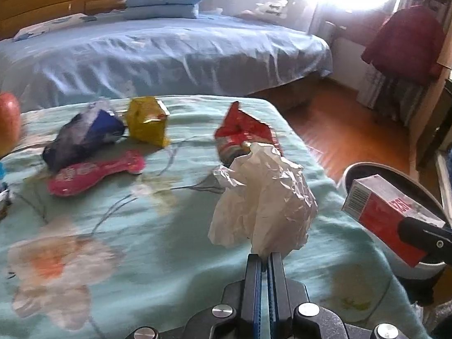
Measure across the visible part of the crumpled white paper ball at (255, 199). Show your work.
Actual size ≈ 5.5 cm
Edges: (220, 196), (317, 205)
Size in the image = √((317 - 220)² + (205 - 196)²) = 97 px
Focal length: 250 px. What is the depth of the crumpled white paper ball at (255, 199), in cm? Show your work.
Depth = focal length × actual size / size in the image = 250 × 5.5 / 97 = 14.2 cm
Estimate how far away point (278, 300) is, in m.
0.086
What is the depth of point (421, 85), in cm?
160.3
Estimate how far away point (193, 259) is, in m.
0.178
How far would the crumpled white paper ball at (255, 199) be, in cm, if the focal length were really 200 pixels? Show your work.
Depth = focal length × actual size / size in the image = 200 × 5.5 / 97 = 11.3 cm
